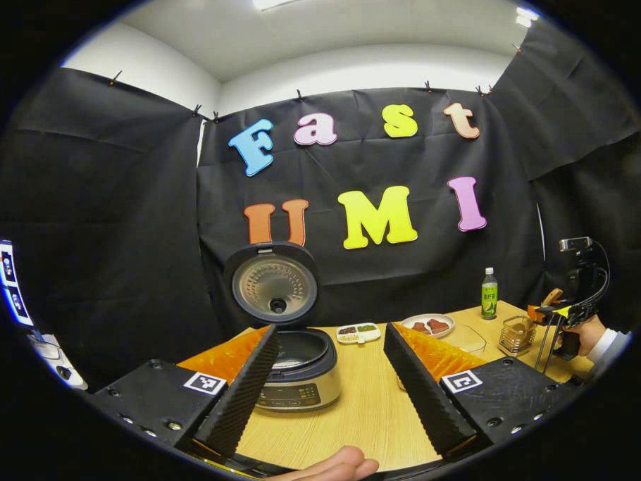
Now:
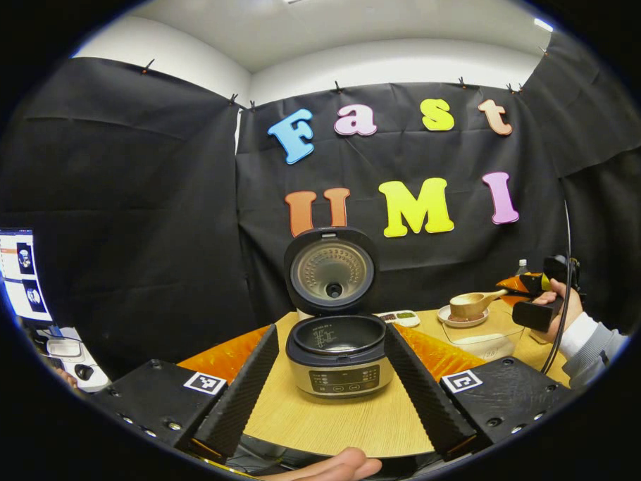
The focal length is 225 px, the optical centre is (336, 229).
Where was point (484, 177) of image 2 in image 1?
[449, 183]
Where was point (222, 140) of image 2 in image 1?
[184, 152]
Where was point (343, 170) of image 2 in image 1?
[302, 181]
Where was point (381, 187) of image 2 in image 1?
[340, 198]
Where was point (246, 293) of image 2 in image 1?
[210, 307]
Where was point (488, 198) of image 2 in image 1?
[454, 205]
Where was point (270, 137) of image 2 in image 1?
[230, 149]
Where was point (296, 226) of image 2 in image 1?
[255, 239]
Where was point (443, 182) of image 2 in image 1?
[405, 189]
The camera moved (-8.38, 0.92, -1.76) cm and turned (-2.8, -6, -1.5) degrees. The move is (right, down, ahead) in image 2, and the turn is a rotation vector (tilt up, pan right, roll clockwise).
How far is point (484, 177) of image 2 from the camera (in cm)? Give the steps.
Match in image 1: (449, 183)
Lens distortion: too large to triangulate
Depth by eye ≈ 93.7 cm
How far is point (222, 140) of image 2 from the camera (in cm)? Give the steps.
Match in image 1: (184, 152)
Lens distortion: too large to triangulate
Depth by eye ≈ 100.6 cm
